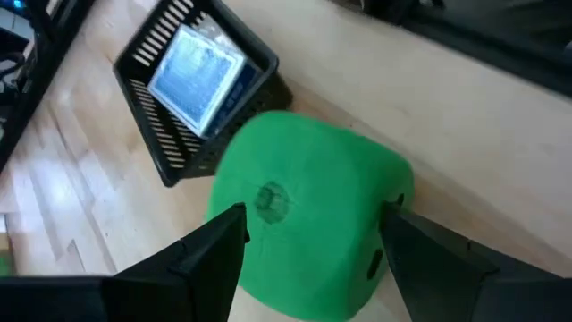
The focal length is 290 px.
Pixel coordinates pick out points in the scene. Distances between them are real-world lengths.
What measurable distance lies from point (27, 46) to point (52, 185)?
10.82 inches

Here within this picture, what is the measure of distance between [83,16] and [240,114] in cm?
43.9

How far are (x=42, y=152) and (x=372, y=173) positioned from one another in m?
0.516

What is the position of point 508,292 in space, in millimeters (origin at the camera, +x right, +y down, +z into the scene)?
(40, 23, 52)

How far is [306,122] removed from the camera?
12.1 cm

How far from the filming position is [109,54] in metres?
0.389

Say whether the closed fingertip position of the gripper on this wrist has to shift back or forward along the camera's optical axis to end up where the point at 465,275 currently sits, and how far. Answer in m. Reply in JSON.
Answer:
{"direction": "back", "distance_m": 0.047}

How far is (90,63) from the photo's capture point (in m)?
0.411

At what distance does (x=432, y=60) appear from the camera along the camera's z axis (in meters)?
0.176

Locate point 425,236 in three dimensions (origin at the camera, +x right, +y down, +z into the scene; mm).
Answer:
(36, 19, 76)

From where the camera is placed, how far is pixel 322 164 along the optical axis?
4.37 inches

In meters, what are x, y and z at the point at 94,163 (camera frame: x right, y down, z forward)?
(-0.238, -0.001, 0.351)

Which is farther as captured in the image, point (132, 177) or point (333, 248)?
point (132, 177)

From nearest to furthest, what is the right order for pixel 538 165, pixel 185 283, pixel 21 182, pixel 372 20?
1. pixel 185 283
2. pixel 538 165
3. pixel 372 20
4. pixel 21 182

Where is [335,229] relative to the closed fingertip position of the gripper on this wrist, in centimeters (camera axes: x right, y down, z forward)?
(0.7, 0.5, -0.4)

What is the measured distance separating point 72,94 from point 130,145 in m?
0.190

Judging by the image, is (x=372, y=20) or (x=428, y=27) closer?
(x=428, y=27)

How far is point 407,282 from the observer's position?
0.284ft

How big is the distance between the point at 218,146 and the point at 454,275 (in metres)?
0.159

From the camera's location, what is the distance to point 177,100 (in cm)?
22.7

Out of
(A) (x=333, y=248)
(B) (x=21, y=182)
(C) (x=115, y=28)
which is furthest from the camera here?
(B) (x=21, y=182)

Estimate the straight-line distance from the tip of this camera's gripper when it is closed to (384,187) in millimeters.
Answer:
28

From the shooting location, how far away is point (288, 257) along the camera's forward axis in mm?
115

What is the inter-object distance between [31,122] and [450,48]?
1.980 feet

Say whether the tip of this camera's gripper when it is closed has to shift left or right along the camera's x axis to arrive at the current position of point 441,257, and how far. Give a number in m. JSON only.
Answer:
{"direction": "right", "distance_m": 0.027}

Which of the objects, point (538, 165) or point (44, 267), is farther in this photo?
point (44, 267)

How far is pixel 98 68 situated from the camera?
0.396 metres
